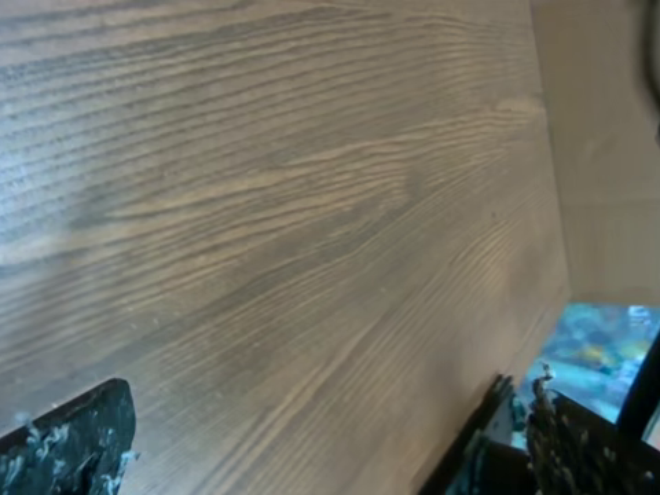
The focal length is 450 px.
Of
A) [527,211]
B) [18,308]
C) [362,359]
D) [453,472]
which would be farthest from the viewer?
[527,211]

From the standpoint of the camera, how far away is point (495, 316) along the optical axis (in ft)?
2.08

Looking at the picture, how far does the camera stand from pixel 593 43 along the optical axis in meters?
0.77

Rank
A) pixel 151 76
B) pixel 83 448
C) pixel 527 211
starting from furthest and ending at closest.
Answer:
pixel 527 211, pixel 151 76, pixel 83 448

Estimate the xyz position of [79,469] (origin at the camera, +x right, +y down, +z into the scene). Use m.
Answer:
(-0.045, 0.040, 0.080)

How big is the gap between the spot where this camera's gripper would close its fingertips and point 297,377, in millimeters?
264

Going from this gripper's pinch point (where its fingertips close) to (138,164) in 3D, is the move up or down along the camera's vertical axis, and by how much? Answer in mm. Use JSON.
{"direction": "up", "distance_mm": 82}

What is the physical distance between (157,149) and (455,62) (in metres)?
0.44

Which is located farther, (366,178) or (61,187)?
(366,178)

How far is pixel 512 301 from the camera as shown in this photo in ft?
2.25

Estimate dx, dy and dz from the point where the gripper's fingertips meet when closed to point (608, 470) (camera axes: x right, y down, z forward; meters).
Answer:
(0.043, 0.001, -0.027)

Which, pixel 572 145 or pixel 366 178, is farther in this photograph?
pixel 572 145

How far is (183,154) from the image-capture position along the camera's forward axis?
283 mm

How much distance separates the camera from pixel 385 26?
17.88 inches

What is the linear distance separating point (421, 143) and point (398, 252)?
0.431 ft

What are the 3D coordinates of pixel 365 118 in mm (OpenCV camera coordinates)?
(33, -122, 423)

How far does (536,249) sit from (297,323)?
0.58 metres

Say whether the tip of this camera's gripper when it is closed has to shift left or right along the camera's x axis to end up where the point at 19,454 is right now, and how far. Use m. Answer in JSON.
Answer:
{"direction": "left", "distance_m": 0.044}

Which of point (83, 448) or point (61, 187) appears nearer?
point (83, 448)

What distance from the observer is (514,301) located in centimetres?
69.1

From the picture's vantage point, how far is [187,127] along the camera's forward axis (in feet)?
0.94

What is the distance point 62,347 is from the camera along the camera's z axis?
22.9cm

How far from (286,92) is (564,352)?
946 mm

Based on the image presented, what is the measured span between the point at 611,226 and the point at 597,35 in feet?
1.15

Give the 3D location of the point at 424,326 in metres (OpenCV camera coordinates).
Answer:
(0.104, 0.087, 0.490)

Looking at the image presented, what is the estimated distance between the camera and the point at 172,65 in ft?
0.92

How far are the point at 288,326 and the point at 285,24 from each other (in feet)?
0.78
